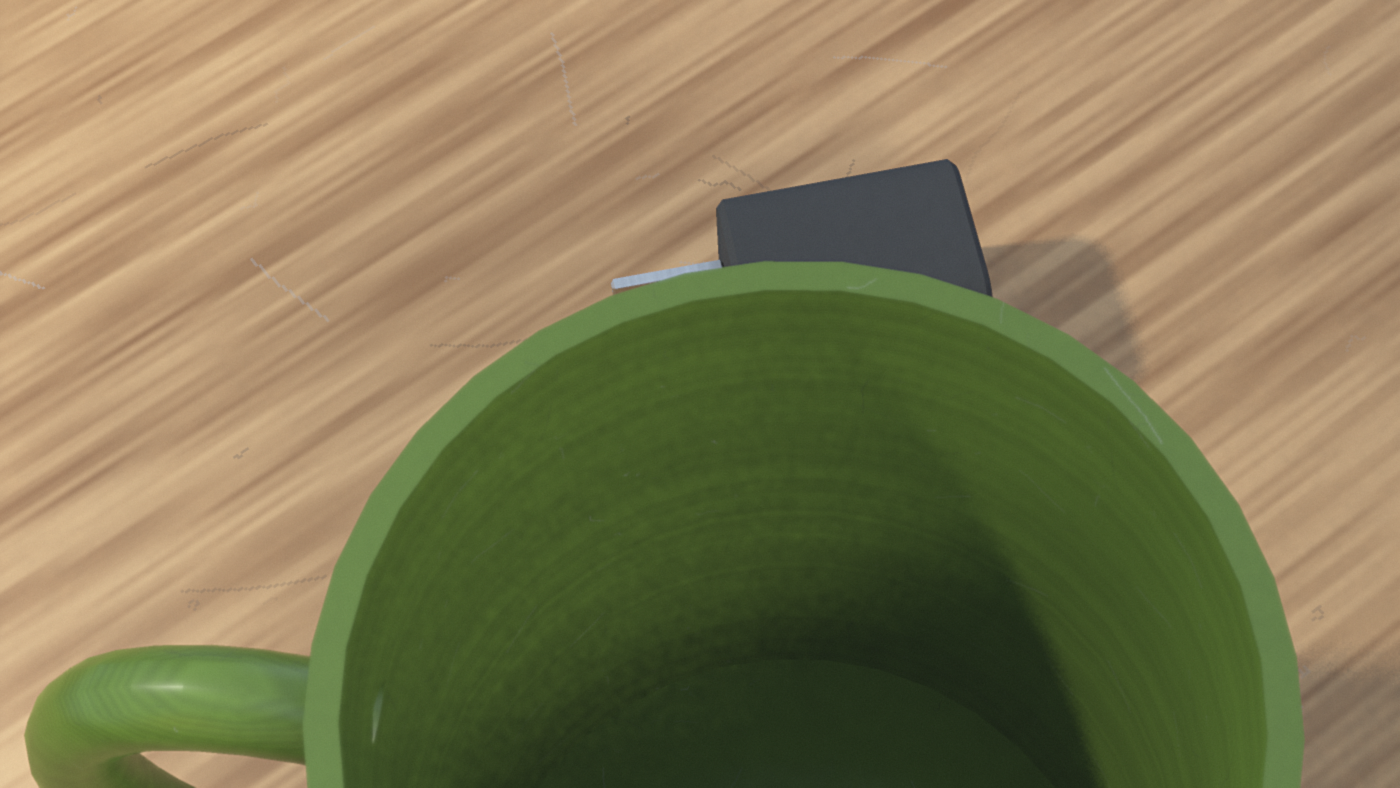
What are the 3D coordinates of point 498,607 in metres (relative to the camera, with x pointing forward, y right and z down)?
(0.244, -0.021, 0.022)

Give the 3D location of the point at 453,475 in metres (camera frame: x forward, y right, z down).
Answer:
(0.215, -0.022, 0.007)

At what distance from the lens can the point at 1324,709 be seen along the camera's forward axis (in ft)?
0.981

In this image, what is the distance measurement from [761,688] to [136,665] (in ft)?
0.337

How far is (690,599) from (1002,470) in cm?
5.5

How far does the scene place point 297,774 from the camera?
0.300m

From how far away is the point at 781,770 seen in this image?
0.963 ft

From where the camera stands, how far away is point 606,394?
225mm

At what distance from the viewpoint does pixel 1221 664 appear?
0.212 metres

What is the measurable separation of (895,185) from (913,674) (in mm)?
63

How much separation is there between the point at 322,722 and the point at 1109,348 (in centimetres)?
15.7

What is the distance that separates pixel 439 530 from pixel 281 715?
0.072 ft

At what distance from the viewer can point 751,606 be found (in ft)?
0.930

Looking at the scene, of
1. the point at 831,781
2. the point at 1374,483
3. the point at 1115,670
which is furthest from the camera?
the point at 1374,483

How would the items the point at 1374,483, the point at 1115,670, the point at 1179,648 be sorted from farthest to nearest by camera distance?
the point at 1374,483
the point at 1115,670
the point at 1179,648

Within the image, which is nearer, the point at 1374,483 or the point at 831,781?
the point at 831,781

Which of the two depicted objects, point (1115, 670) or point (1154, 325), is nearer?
point (1115, 670)

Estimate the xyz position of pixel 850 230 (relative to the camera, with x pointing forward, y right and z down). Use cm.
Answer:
(30.2, 1.9, -2.1)

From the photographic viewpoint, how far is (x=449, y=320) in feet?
1.080

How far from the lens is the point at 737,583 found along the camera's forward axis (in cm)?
27.6

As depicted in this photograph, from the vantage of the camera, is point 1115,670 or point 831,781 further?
point 831,781

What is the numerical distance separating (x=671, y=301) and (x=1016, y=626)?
0.234ft

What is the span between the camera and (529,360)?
0.699 ft
